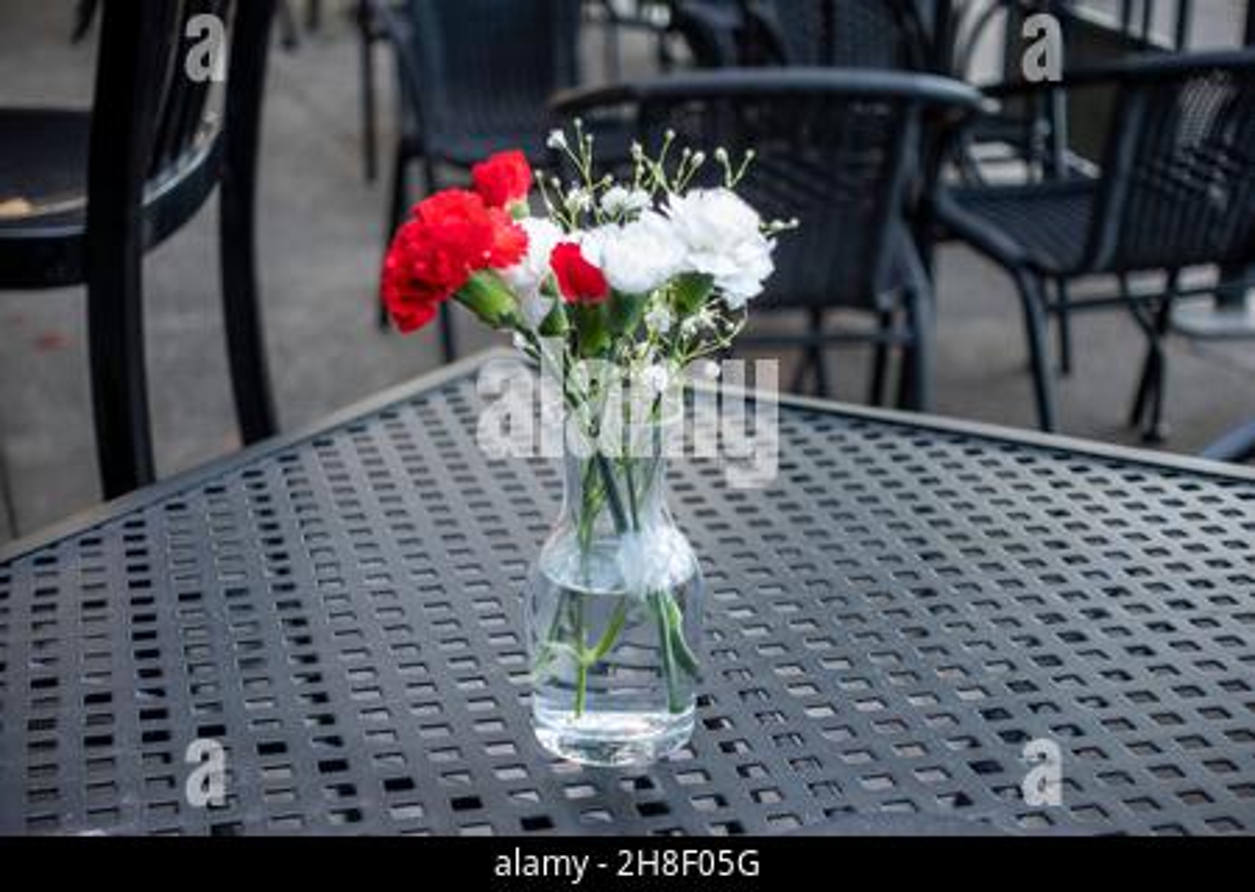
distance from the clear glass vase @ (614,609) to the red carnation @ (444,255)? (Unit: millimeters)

About 177 mm.

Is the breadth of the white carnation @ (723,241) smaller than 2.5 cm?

no

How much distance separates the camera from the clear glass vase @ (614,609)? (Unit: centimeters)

The camera is 131.9 cm from the clear glass vase @ (614,609).

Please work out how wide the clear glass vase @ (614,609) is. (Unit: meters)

It's about 0.075 m across.

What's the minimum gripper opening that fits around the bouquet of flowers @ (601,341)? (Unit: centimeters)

I'd say 14.0 cm.

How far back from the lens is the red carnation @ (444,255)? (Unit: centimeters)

Roughly 125.3 cm from the viewpoint.

